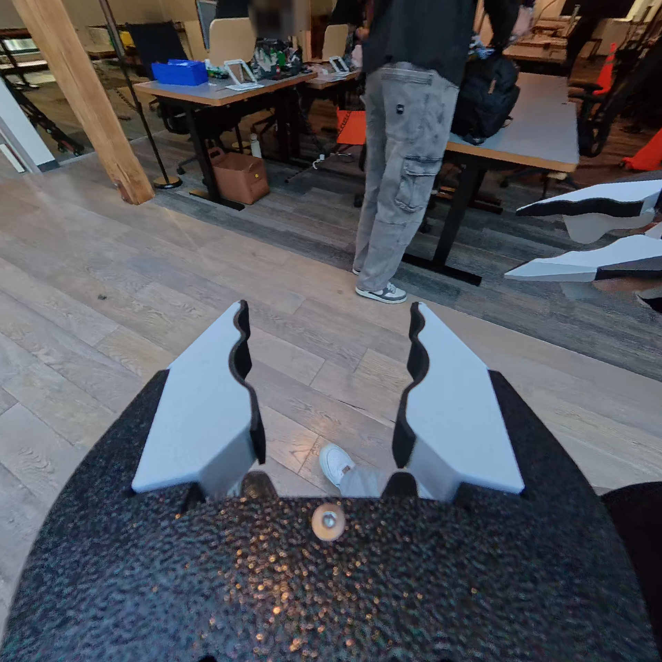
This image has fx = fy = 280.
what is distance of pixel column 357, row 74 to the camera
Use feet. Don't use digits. nine feet
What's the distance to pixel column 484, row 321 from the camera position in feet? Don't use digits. five feet
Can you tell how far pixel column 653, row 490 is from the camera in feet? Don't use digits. one foot
